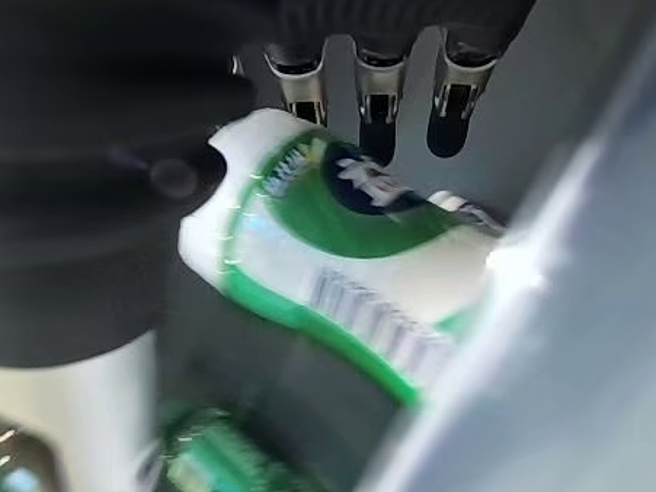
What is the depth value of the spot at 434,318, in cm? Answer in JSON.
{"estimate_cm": 9.4}
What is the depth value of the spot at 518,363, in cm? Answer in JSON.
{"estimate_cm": 9.3}
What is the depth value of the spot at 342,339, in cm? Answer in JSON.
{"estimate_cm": 10.1}
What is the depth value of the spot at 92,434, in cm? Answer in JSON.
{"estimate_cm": 7.4}
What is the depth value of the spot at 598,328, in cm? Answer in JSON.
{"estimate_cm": 8.6}
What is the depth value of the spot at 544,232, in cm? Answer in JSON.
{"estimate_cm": 9.9}
